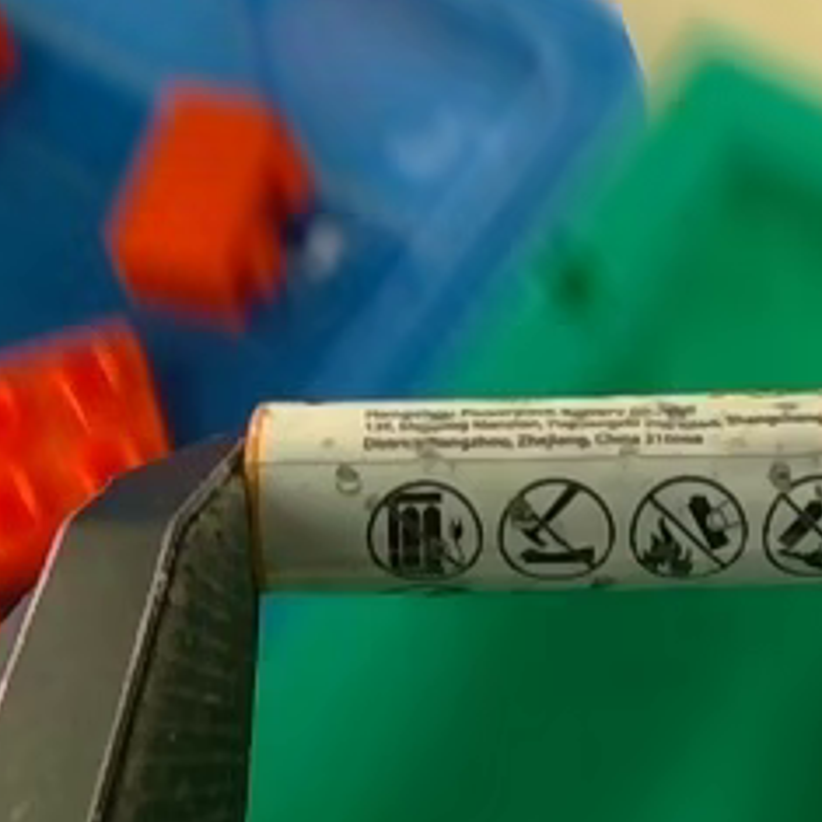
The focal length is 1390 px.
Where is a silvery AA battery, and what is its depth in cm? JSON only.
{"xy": [715, 487], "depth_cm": 9.2}
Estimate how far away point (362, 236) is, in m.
0.214
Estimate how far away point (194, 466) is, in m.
0.092
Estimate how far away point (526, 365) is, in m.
0.146
